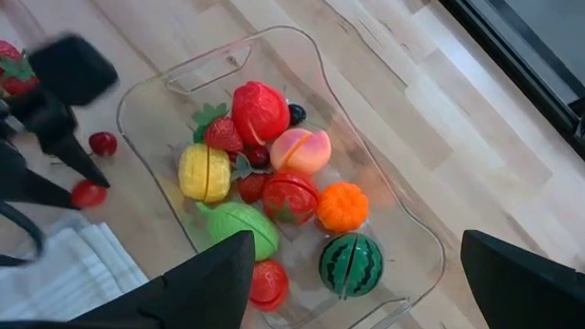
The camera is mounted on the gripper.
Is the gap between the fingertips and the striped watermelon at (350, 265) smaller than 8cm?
No.
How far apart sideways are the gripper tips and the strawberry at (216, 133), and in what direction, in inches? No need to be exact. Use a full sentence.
The left-right offset of the strawberry at (216, 133) with respect to the end effector is 5in to the left.
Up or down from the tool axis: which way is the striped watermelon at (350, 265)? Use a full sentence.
To aim directly at the striped watermelon at (350, 265), the end effector must shift, in its own frame, down.
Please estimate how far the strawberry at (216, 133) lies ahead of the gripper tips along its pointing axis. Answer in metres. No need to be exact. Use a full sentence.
Counting only the direction the gripper points, the strawberry at (216, 133) is ahead of the jaw tips by 0.22m.
